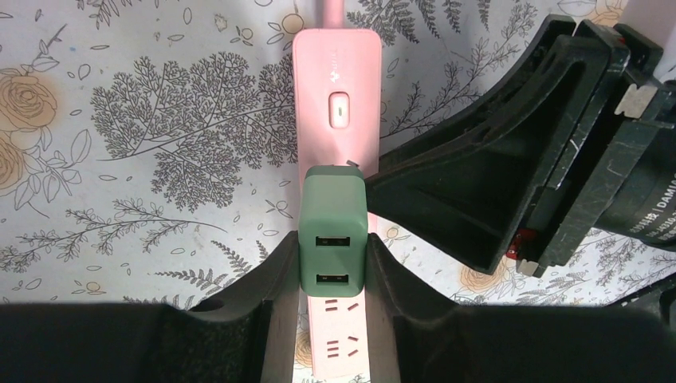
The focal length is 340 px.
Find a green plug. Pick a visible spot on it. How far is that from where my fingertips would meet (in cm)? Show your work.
Where the fingertips would meet: at (334, 238), depth ≈ 14.9 cm
Green plug: at (334, 221), depth ≈ 12.2 cm
Forward = object depth - fingertip depth = 12.2 - 14.9 = -2.7 cm
Right of the fingertips ≈ 0.0 cm
Down from the fingertips ≈ -1.0 cm
Straight-line distance = √(forward² + right² + down²) = √((-2.7)² + 0.0² + (-1.0)²) = 2.9 cm
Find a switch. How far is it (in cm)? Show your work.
Location: (339, 99)
Edges: (338, 92), (338, 128)
Size in pixels = 128 - 92 = 36 px
Real size ≈ 1.8 cm
Depth = focal length · real size / size in pixels = 340 · 1.8 / 36 = 17.0 cm
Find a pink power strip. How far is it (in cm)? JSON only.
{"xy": [336, 53], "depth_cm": 16.3}
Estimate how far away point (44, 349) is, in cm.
3.1
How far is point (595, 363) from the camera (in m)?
0.031
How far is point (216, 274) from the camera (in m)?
0.229
